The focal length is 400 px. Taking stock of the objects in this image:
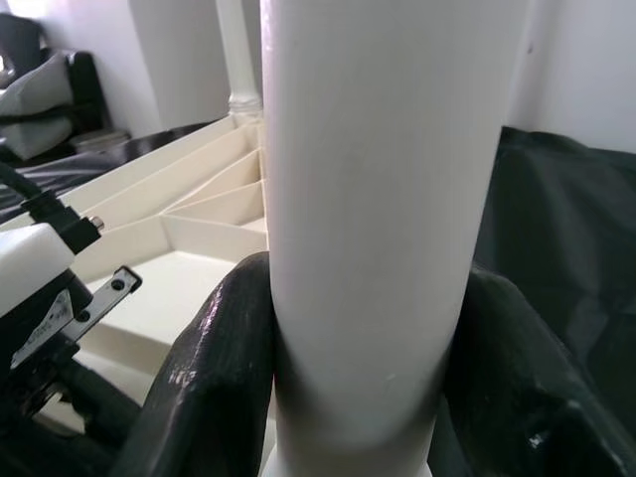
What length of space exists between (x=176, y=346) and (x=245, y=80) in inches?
23.00

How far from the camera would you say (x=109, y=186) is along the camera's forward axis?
1.294ft

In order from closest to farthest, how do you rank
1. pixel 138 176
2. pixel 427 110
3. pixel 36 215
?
pixel 427 110
pixel 36 215
pixel 138 176

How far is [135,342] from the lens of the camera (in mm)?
274

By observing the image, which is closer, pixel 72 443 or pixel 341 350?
pixel 341 350

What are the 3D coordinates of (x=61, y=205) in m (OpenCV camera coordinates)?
(-0.100, -0.011, 0.156)

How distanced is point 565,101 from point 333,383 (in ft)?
1.848

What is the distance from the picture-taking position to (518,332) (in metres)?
0.061

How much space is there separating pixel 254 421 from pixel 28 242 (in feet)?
0.373

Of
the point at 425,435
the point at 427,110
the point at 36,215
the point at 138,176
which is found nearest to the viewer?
the point at 427,110

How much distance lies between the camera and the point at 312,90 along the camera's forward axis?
5.5 cm

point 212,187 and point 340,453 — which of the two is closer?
point 340,453

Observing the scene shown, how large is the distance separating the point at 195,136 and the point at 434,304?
0.474m

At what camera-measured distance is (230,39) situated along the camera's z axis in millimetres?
554

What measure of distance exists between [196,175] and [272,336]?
0.405 m

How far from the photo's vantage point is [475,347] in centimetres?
6.6

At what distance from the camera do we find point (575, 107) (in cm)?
49.2

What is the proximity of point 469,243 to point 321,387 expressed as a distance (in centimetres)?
3.4

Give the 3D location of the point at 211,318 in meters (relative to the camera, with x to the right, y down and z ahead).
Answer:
(-0.017, 0.014, 0.064)

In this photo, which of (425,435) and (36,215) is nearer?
(425,435)

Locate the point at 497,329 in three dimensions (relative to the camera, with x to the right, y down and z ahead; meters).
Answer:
(0.028, 0.015, 0.063)

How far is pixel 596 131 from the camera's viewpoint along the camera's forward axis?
484mm

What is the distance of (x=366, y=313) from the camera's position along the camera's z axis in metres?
0.060
